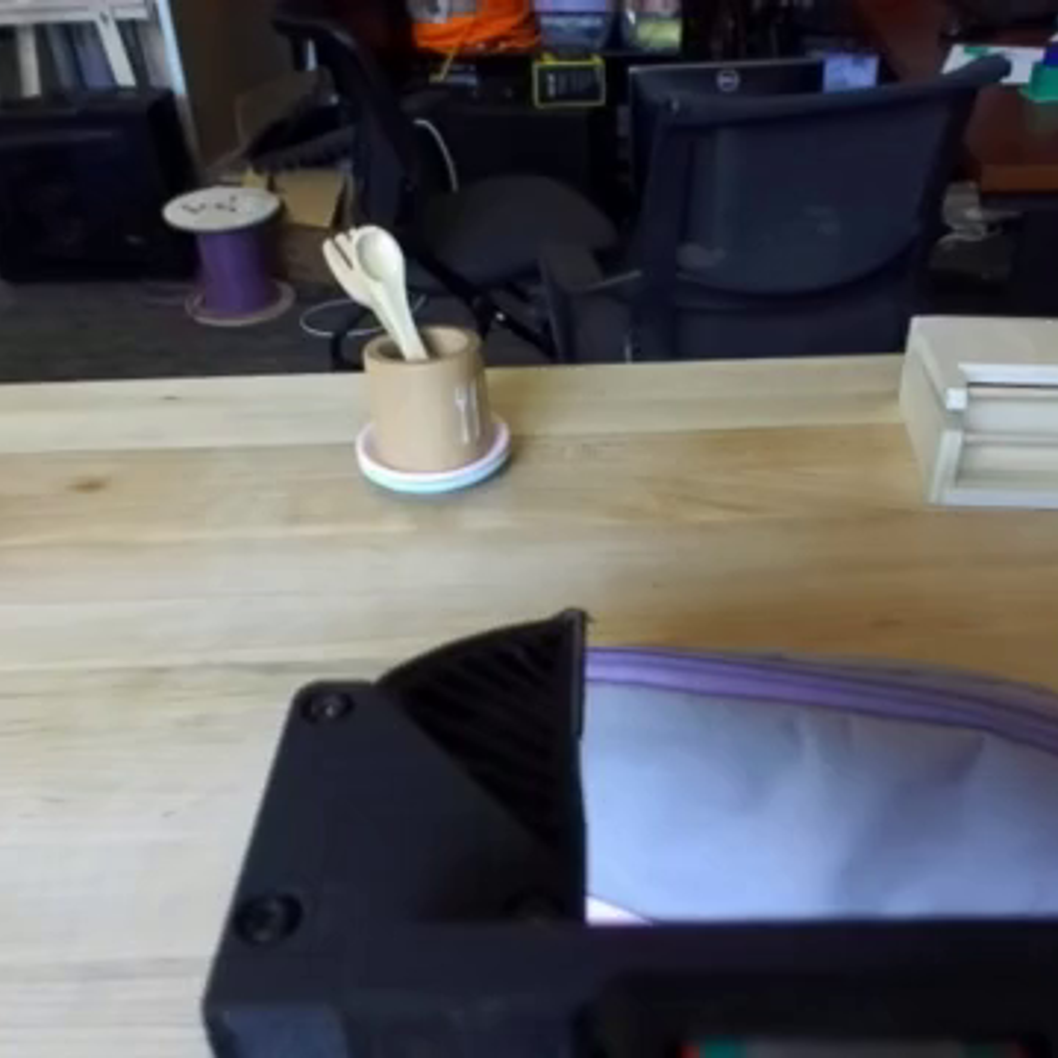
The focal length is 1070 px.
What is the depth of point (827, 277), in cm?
137.7
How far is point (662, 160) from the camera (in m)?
1.257
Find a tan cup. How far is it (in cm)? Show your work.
Pixel: (433, 424)
Edge pixels: (368, 404), (485, 395)
Size in the image = sqrt((485 - 368)^2 + (404 - 395)^2) = 117 px
Physical size: about 5.7 cm
Distance from the camera = focal length * physical size / size in the image = 1070 * 5.7 / 117 = 52.1 cm
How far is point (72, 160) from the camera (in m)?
2.932
